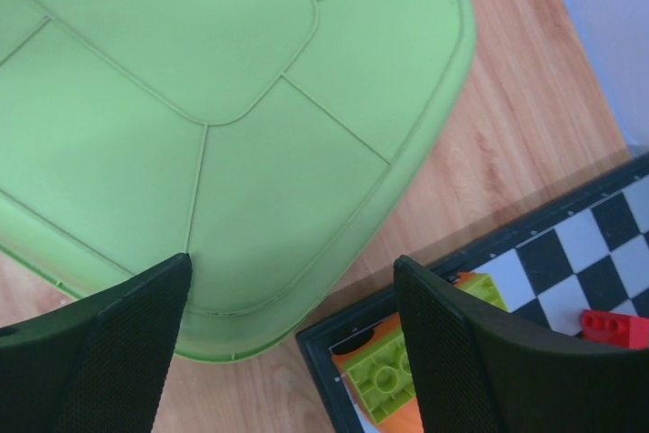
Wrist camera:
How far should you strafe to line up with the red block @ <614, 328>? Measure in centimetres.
20.0 cm right
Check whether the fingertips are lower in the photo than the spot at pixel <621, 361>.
nope
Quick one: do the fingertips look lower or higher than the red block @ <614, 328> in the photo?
higher
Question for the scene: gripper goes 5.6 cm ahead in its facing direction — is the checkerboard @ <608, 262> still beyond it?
yep
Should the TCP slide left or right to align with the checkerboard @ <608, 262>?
right
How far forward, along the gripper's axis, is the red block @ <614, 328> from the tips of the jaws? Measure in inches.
0.8 in
